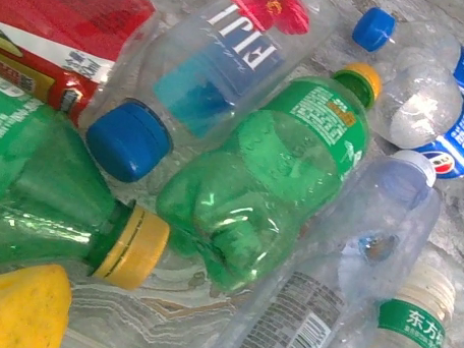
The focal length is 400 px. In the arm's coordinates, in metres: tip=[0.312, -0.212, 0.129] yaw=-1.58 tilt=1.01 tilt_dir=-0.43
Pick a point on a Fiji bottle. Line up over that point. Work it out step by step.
Fiji bottle: at (206, 74)
Going straight down, the gripper lands at: (133, 301)
Offset right in the picture ≈ 0.004 m
Offset up in the picture ≈ 0.090 m
Picture right, in the arm's axes = (cos(yaw), sin(yaw)) = (cos(-1.58), sin(-1.58)) = (-0.009, -1.000)
Picture up, in the arm's axes = (-sin(yaw), cos(yaw)) = (1.000, -0.009)
Move = offset right · picture right + offset up · picture up = 0.004 · (-0.009, -1.000) + 0.090 · (1.000, -0.009) = (0.090, -0.005) m
New position = tip + move = (0.312, -0.212) + (0.090, -0.005) = (0.402, -0.217) m
Length of the move = √(0.090² + (-0.005)²) = 0.090 m
Already lined up (within 0.02 m)? 0.090 ≥ 0.02, so no
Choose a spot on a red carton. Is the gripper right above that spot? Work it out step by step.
Red carton: at (33, 3)
Going straight down, the gripper lands at: (133, 301)
Offset right in the picture ≈ -0.066 m
Offset up in the picture ≈ 0.094 m
Picture right, in the arm's axes = (cos(yaw), sin(yaw)) = (cos(-1.58), sin(-1.58)) = (-0.009, -1.000)
Picture up, in the arm's axes = (-sin(yaw), cos(yaw)) = (1.000, -0.009)
Move = offset right · picture right + offset up · picture up = -0.066 · (-0.009, -1.000) + 0.094 · (1.000, -0.009) = (0.095, 0.065) m
New position = tip + move = (0.312, -0.212) + (0.095, 0.065) = (0.407, -0.147) m
Length of the move = √(0.095² + 0.065²) = 0.115 m
Lined up (within 0.02 m)? 0.115 ≥ 0.02, so no
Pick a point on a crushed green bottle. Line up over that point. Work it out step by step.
Crushed green bottle: at (267, 176)
Going straight down, the gripper lands at: (133, 301)
Offset right in the picture ≈ 0.035 m
Offset up in the picture ≈ 0.048 m
Picture right, in the arm's axes = (cos(yaw), sin(yaw)) = (cos(-1.58), sin(-1.58)) = (-0.009, -1.000)
Picture up, in the arm's axes = (-sin(yaw), cos(yaw)) = (1.000, -0.009)
Move = offset right · picture right + offset up · picture up = 0.035 · (-0.009, -1.000) + 0.048 · (1.000, -0.009) = (0.048, -0.035) m
New position = tip + move = (0.312, -0.212) + (0.048, -0.035) = (0.360, -0.247) m
Length of the move = √(0.048² + (-0.035)²) = 0.059 m
Already lined up (within 0.02 m)? 0.059 ≥ 0.02, so no
